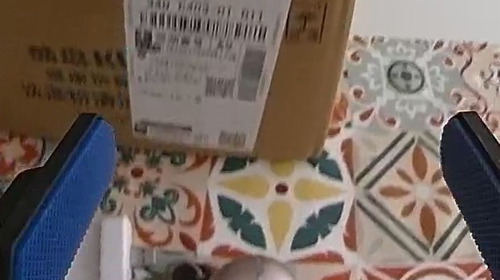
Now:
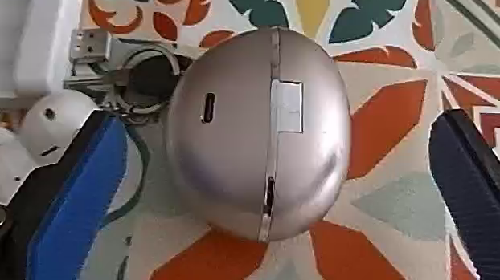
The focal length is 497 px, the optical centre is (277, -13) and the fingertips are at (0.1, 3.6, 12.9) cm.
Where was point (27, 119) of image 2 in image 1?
out of view
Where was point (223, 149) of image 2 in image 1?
out of view
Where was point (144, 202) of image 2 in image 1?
out of view
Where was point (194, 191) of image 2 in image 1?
out of view
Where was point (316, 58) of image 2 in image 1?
[282, 274]
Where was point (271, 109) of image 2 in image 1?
out of view
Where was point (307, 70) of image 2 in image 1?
out of view
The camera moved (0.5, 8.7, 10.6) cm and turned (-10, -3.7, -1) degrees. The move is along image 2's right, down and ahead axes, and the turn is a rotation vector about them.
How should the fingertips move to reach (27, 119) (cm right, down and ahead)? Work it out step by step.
In image 1: out of view, so can't triangulate
Depth by eye ~ 12.9 cm
Right of the camera ~ -7.3 cm
Down from the camera ~ 3.9 cm
From the fingertips = (right, down, depth) - fingertips = (-7.3, 3.9, 12.9) - (0.1, 3.6, 12.9) = (-7.4, 0.3, 0.0) cm
Would closing now pinch that exact spot? no
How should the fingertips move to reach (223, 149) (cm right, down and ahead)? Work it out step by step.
In image 1: out of view, so can't triangulate
Depth by eye ~ 12.1 cm
Right of the camera ~ -1.4 cm
Down from the camera ~ 4.1 cm
From the fingertips = (right, down, depth) - fingertips = (-1.4, 4.1, 12.1) - (0.1, 3.6, 12.9) = (-1.5, 0.5, -0.8) cm
Would closing now pinch that exact spot? yes
